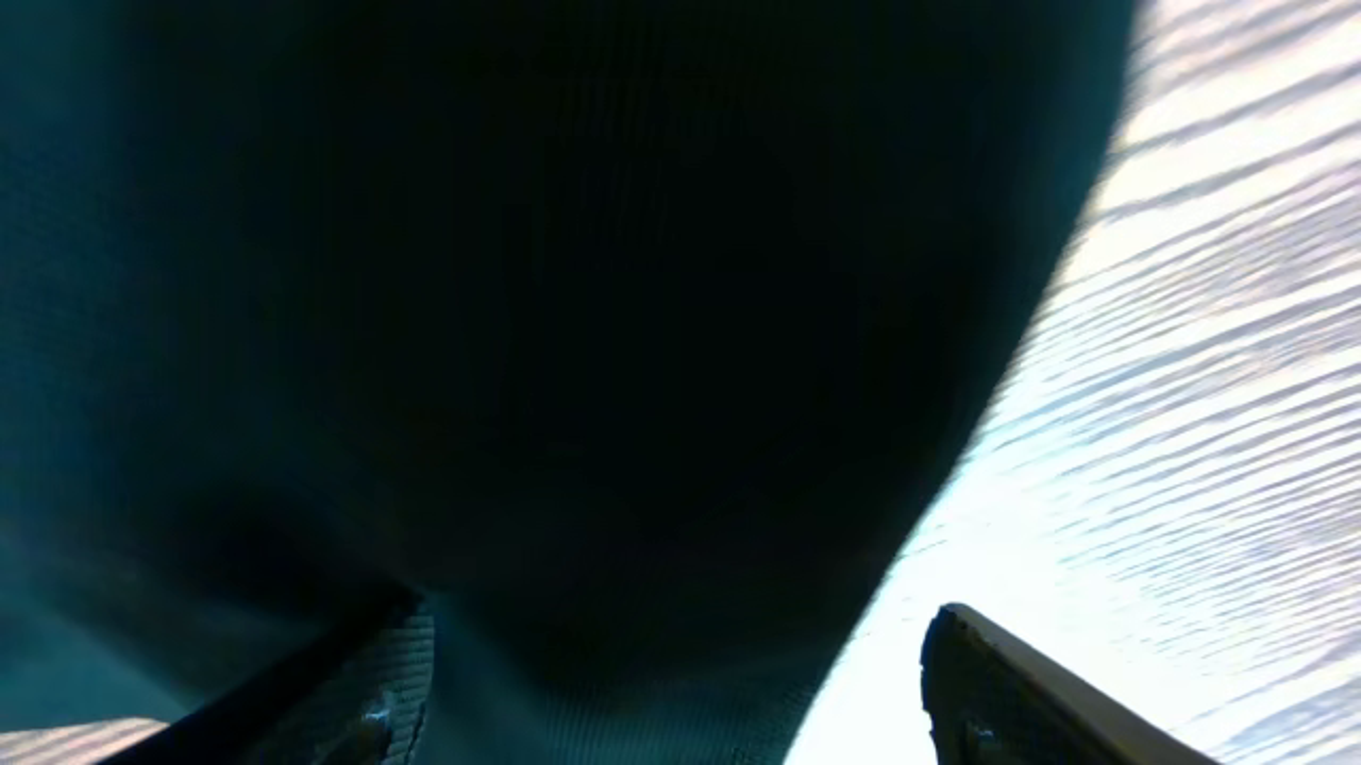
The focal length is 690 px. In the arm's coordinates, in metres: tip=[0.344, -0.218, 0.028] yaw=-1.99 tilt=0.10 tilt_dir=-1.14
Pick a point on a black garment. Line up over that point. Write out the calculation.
Black garment: pixel (522, 290)
Where the gripper would land: (668, 512)
Offset right in the picture ≈ -0.022 m
Offset up in the picture ≈ 0.040 m
Picture right, in the arm's axes = (cos(yaw), sin(yaw)) = (cos(-1.99), sin(-1.99)) = (-0.407, -0.913)
Picture up, in the arm's axes = (-sin(yaw), cos(yaw)) = (0.913, -0.407)
Move = offset right × picture right + offset up × picture up = -0.022 × (-0.407, -0.913) + 0.040 × (0.913, -0.407) = (0.045, 0.004) m
Goal = tip + move = (0.344, -0.218) + (0.045, 0.004) = (0.389, -0.214) m
Distance to move = √(0.045² + 0.004²) = 0.045 m
Lined up before the move (within 0.02 m)? 0.045 ≥ 0.02, so no
